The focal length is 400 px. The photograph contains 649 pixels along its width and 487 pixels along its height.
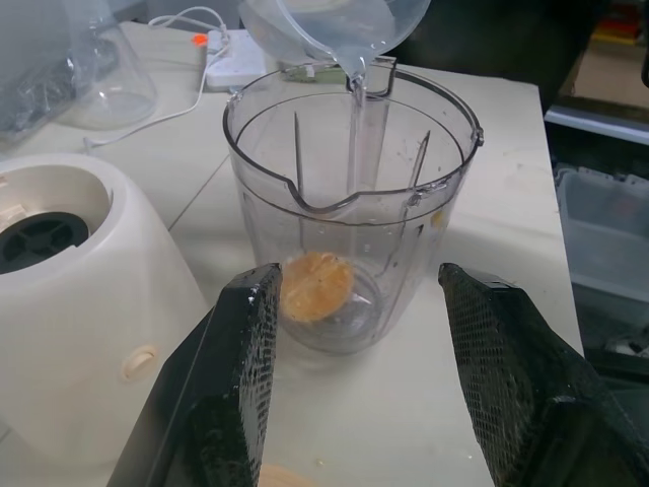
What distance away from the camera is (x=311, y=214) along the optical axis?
0.161m

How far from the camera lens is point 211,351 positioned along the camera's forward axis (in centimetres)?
6.3

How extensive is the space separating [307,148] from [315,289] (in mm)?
99

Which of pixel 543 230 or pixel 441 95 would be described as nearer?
pixel 441 95

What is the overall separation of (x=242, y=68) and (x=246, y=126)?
0.410 m

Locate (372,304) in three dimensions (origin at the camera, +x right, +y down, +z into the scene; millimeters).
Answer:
(31, 37, 245)

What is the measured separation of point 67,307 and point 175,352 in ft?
0.465

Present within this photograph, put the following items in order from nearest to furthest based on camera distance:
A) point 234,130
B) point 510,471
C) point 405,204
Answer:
point 510,471 < point 405,204 < point 234,130

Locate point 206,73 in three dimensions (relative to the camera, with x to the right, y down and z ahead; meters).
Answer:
(-0.163, -0.242, 0.563)

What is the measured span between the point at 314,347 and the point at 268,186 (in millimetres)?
173

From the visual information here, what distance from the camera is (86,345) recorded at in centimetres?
19.2

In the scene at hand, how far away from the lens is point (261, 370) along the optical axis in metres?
0.072

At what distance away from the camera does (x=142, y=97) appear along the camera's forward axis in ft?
1.788

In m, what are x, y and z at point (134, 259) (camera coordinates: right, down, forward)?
(-0.092, 0.007, 0.196)

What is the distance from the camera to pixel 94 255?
179 millimetres

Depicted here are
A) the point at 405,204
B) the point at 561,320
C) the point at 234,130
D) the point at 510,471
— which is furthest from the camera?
the point at 561,320

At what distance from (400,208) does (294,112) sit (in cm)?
11.7

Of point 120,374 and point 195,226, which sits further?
point 195,226

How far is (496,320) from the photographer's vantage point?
2.74 inches

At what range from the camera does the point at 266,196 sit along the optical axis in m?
0.175

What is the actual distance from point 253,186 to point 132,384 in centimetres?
13.7

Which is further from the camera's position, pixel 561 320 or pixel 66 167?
pixel 561 320

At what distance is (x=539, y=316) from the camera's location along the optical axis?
69 mm
